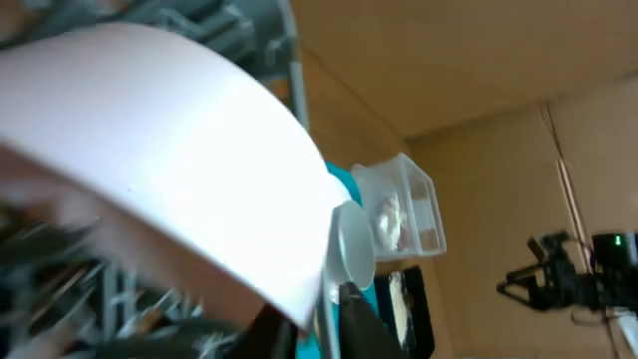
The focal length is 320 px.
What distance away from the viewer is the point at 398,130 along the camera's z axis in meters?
1.063

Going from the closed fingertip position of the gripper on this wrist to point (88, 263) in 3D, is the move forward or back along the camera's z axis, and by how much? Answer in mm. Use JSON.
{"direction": "forward", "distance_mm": 87}

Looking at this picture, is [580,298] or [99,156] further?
[580,298]

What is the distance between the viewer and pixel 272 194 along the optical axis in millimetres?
87

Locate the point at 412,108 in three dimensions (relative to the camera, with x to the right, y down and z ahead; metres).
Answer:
(0.259, -0.202, 0.910)

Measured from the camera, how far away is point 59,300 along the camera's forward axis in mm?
169

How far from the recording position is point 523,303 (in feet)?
1.886

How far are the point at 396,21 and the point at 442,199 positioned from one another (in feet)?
2.740

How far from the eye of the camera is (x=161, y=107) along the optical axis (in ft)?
0.248

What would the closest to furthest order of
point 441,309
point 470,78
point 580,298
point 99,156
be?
point 99,156 < point 580,298 < point 470,78 < point 441,309

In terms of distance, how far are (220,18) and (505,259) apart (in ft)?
3.838

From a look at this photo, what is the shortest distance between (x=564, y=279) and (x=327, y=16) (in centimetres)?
55.9

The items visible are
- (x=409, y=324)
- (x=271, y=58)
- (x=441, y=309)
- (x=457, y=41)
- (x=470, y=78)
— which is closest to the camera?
(x=271, y=58)

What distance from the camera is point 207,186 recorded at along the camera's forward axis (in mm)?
75

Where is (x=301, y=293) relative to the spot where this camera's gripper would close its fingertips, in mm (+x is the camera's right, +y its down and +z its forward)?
(-4, -4, -10)

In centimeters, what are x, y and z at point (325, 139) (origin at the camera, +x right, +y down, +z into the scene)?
(0.9, -6.9, 55.0)

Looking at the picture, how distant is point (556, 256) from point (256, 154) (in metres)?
0.636

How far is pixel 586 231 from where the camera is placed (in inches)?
40.15

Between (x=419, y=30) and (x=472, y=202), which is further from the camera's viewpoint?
(x=472, y=202)

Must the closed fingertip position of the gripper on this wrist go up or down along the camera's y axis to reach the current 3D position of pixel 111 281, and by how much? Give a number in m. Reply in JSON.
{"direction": "down", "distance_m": 0.027}

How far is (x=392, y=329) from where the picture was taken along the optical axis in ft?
1.971

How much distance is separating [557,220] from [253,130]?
1267 millimetres

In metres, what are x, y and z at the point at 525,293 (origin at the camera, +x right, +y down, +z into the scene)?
(0.370, 0.204, 0.576)

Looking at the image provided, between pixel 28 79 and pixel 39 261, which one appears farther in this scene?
pixel 39 261

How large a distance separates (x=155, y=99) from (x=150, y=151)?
1.4cm

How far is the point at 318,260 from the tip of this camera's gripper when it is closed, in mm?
10

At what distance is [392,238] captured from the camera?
2.076 feet
